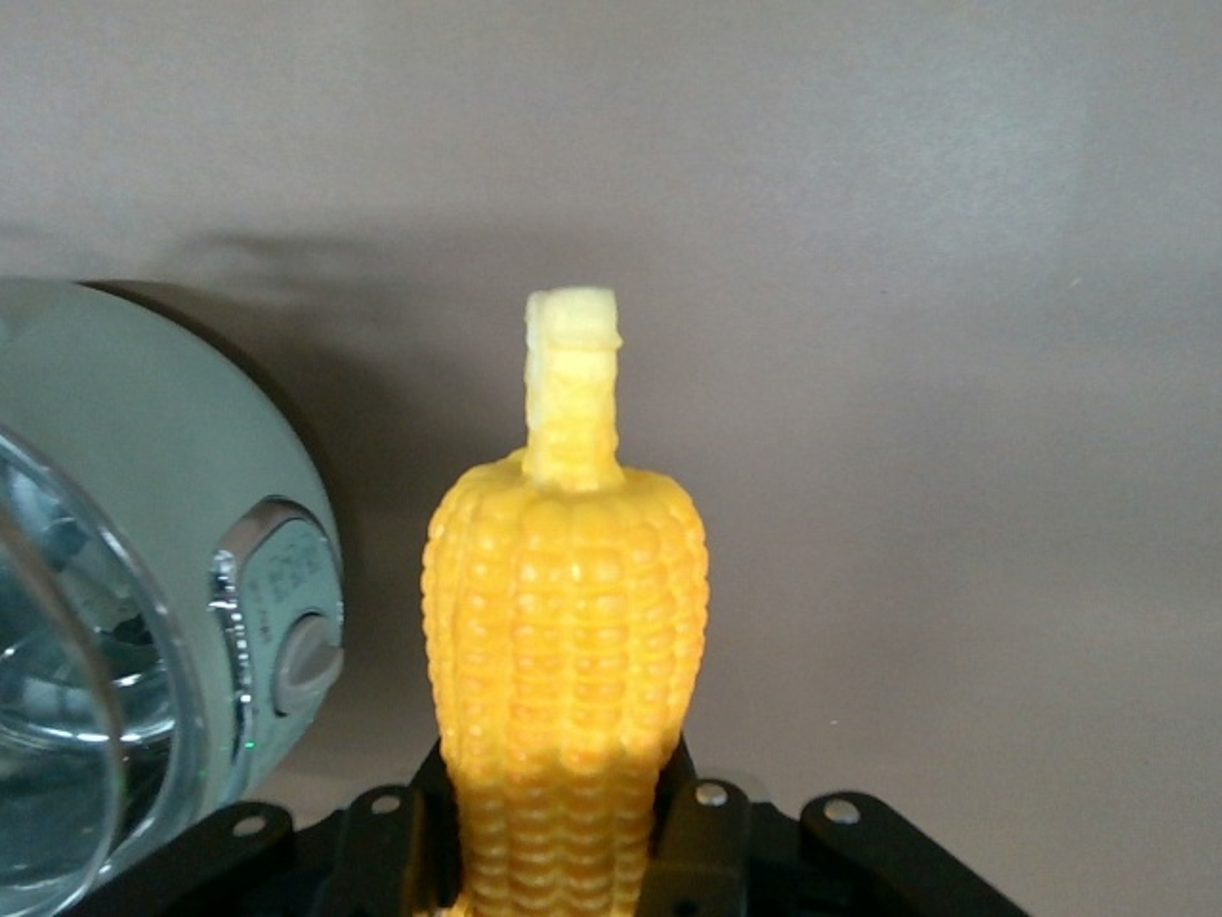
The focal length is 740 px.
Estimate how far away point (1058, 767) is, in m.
0.383
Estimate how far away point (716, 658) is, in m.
0.372
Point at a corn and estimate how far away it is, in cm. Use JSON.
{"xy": [568, 631], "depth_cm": 10.9}
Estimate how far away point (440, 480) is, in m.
0.349
